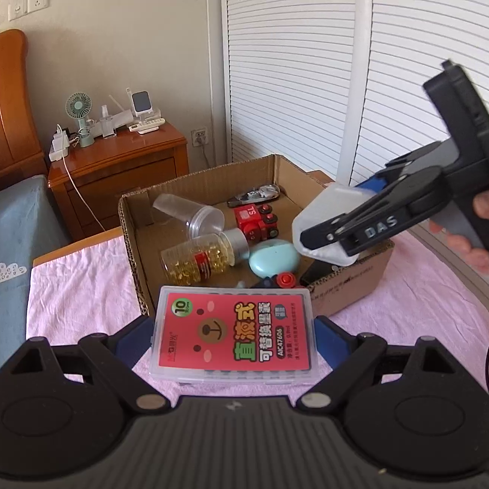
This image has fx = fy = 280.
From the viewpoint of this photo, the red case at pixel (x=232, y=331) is 14 cm away.
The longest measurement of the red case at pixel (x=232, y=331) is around 8 cm.
